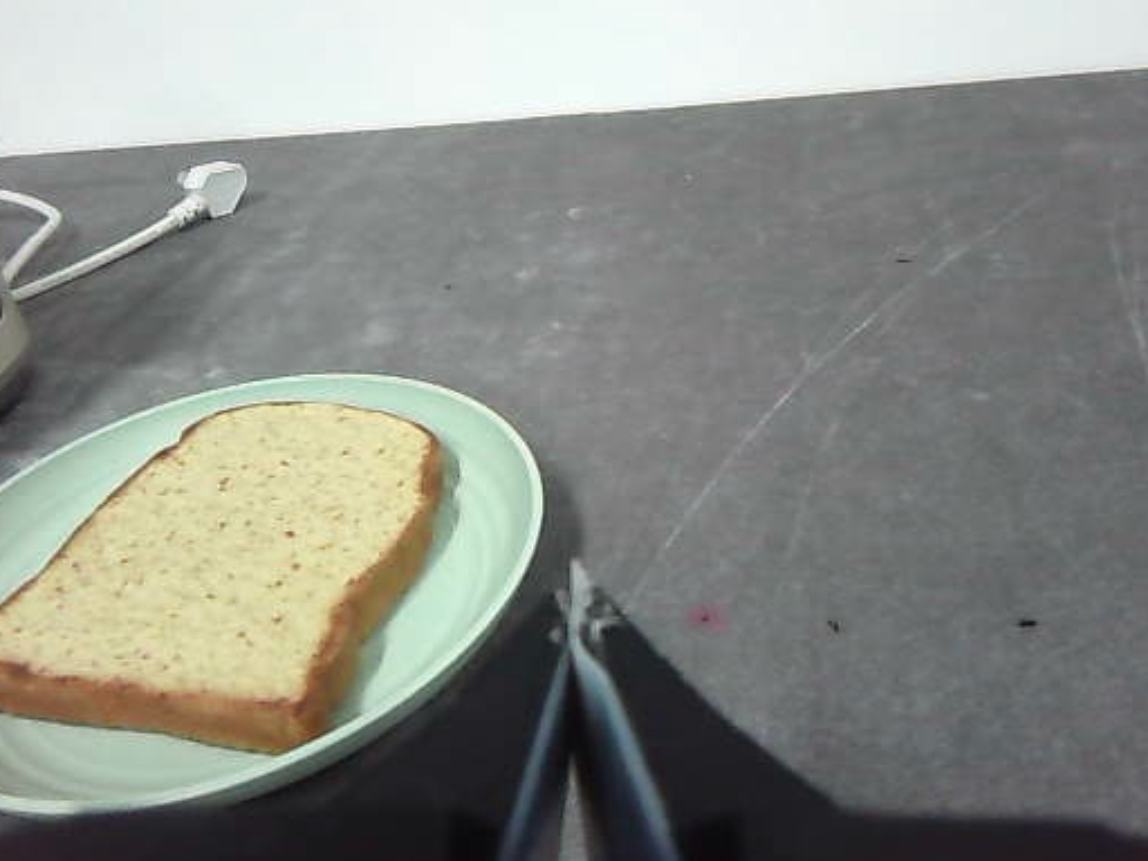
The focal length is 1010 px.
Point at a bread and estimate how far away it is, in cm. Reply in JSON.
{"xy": [207, 613], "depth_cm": 29.2}
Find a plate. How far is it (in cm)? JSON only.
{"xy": [12, 765], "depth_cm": 27.2}
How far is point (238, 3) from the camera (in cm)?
72.2
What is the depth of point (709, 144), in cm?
65.2
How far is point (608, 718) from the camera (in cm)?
9.7
